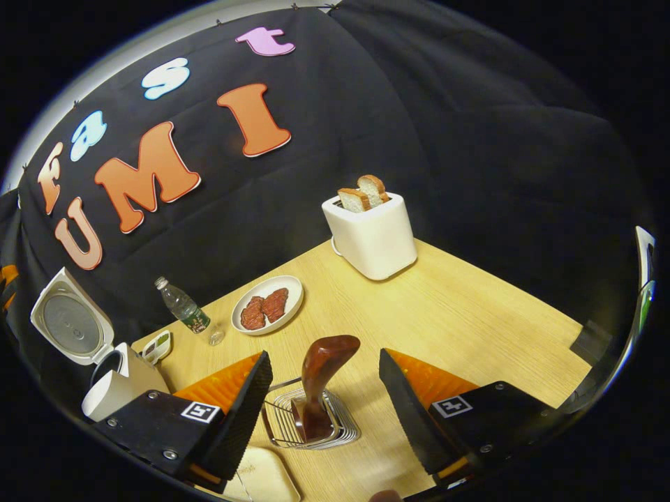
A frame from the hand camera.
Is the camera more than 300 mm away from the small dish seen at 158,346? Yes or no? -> yes
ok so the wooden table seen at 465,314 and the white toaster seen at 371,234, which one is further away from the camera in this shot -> white toaster
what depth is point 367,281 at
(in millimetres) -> 469
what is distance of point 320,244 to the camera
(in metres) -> 0.746
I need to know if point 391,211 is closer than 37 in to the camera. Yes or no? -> yes
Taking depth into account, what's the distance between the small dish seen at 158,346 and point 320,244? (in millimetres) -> 675
